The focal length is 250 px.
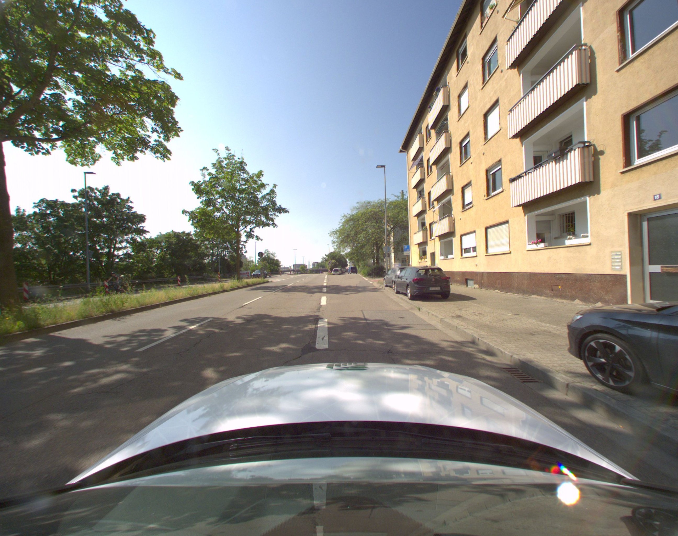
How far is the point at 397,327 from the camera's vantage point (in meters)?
6.53

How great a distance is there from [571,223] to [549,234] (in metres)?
0.99

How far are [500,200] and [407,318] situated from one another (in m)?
8.05

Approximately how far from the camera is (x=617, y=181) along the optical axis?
6.57m

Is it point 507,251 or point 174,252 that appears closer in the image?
point 507,251

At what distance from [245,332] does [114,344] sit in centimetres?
260

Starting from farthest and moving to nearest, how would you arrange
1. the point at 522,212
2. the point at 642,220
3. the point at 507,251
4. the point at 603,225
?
1. the point at 507,251
2. the point at 522,212
3. the point at 603,225
4. the point at 642,220

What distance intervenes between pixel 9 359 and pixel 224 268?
56764mm

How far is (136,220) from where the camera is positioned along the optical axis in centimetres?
2910

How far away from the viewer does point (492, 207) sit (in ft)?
40.1

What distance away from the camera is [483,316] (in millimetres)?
7036

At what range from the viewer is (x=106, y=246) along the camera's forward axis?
82.9ft

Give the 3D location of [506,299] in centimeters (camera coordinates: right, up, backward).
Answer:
(611, -122, -954)

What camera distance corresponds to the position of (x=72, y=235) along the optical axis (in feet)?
70.0

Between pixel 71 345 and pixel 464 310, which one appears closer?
pixel 71 345

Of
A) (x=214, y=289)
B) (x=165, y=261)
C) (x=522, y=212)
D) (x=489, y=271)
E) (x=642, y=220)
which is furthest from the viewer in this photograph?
(x=165, y=261)

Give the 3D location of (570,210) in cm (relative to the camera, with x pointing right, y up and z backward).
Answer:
(843, 207, -942)

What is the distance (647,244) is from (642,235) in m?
1.00

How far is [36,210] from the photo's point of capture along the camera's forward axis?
20.8 metres

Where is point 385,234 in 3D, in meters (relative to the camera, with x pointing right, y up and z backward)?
(6.34, 4.80, -38.26)

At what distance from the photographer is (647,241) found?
6.85 m

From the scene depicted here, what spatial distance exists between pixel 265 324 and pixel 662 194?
989 centimetres

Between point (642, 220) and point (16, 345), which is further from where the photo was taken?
point (642, 220)
